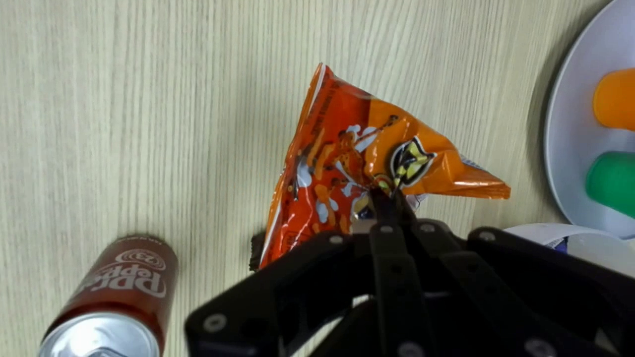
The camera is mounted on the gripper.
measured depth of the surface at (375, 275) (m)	0.096
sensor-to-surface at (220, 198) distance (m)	0.287
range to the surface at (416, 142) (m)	0.159
